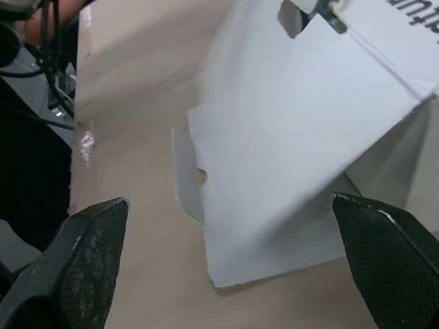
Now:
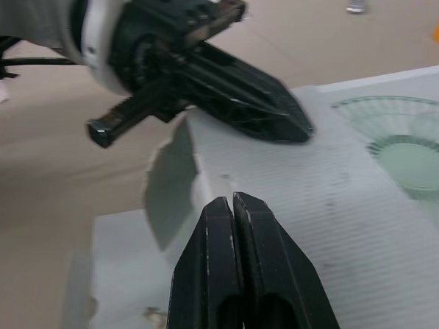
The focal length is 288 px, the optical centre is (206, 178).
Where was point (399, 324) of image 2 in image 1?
out of view
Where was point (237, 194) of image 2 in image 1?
on the gripper
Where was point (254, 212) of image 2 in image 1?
on the gripper
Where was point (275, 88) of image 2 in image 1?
out of view
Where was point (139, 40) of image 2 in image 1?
out of view
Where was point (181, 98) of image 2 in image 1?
out of view
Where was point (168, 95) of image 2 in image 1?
out of view
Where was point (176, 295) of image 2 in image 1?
on the gripper
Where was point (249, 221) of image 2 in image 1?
on the gripper
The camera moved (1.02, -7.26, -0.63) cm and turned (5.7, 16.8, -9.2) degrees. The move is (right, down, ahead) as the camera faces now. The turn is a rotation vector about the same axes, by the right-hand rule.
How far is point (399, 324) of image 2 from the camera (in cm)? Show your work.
Same point in image 1: out of view, so can't triangulate
Depth ≈ 9.0 cm
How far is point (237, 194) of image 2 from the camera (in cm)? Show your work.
Same point in image 1: it moves with the camera, so can't triangulate
Depth ≈ 9.5 cm
